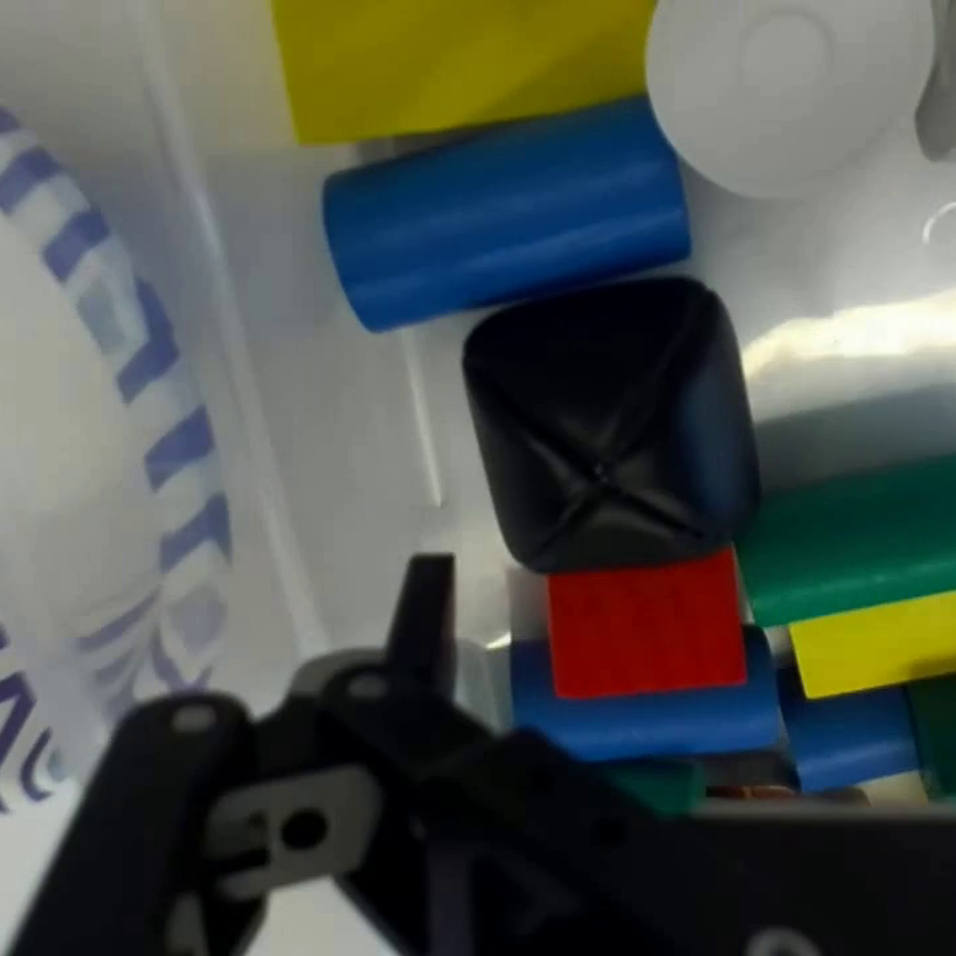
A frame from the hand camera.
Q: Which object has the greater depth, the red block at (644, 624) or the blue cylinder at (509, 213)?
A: The red block
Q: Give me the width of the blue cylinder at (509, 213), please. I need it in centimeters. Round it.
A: 3 centimeters
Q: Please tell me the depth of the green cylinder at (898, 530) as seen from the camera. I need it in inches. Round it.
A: 8 inches
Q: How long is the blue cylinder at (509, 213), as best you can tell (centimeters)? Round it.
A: 6 centimeters
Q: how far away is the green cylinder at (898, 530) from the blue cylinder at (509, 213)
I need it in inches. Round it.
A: 4 inches
